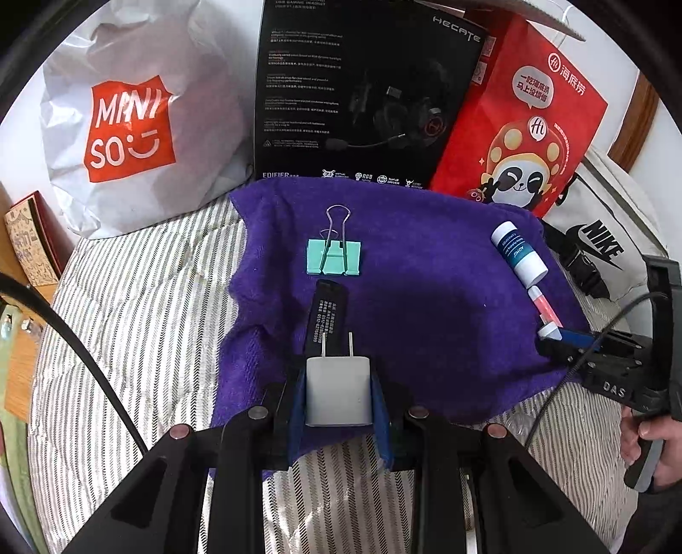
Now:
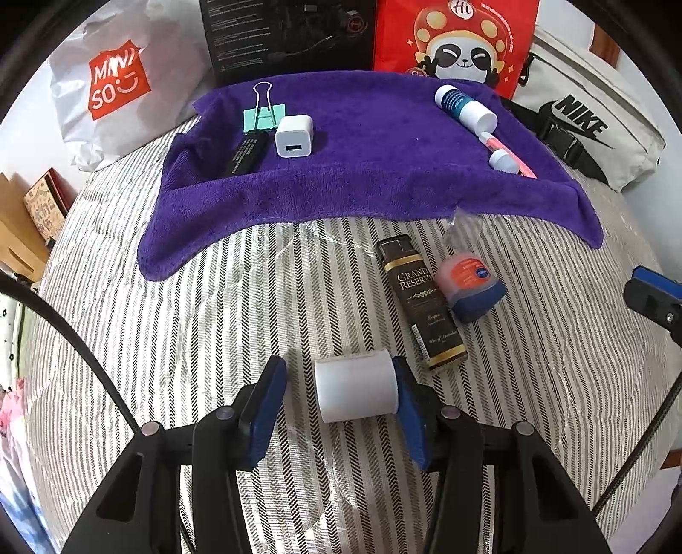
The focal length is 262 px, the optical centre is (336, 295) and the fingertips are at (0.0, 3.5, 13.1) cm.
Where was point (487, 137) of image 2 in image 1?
[536, 294]
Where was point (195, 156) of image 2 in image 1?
[265, 334]
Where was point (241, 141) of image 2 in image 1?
[316, 301]
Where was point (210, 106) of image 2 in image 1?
[260, 217]
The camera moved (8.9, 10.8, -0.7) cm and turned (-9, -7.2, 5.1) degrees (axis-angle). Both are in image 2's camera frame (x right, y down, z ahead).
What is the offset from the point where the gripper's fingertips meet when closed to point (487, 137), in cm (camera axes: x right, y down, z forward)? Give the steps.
In image 1: (536, 294)
Lens distortion: too large to triangulate
Depth by eye ≈ 19.9 cm
Right of the camera ≈ 15.4 cm
Down from the camera ≈ -16.2 cm
From the fingertips = (right, down, depth) - fingertips = (15.4, -16.2, 19.9) - (0.0, 3.5, 13.1) = (15.4, -19.7, 6.8) cm
Between the fingers? no
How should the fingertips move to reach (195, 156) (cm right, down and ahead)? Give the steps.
In image 1: (265, 334)
Lens distortion: too large to triangulate
Depth by eye ≈ 15.7 cm
Right of the camera ≈ -10.7 cm
Down from the camera ≈ -10.6 cm
From the fingertips = (right, down, depth) - fingertips = (-10.7, -10.6, 15.7) - (0.0, 3.5, 13.1) = (-10.7, -14.1, 2.6) cm
Between the fingers? no
